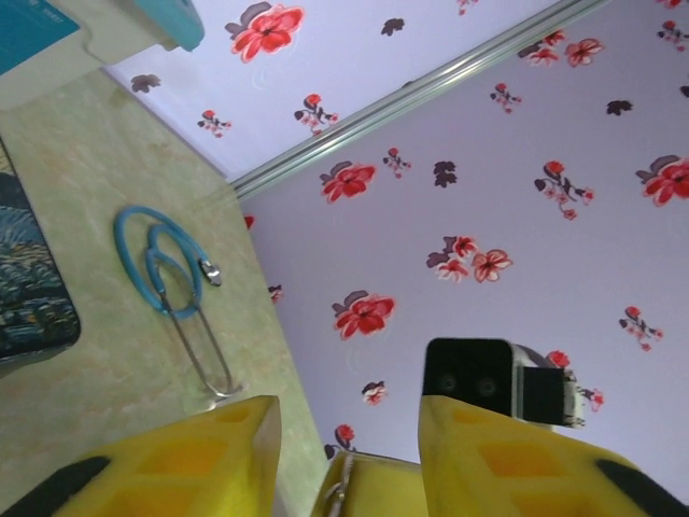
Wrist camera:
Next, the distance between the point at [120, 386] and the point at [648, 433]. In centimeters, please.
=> About 71 cm, straight-line.
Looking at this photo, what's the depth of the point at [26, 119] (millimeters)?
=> About 379 mm from the camera.
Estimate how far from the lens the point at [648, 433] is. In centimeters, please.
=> The depth is 62 cm.
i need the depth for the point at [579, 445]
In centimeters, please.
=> Roughly 7 cm from the viewpoint.
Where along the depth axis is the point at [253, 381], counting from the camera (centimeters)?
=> Estimated at 55 cm.
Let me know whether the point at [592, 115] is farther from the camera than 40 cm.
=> Yes.
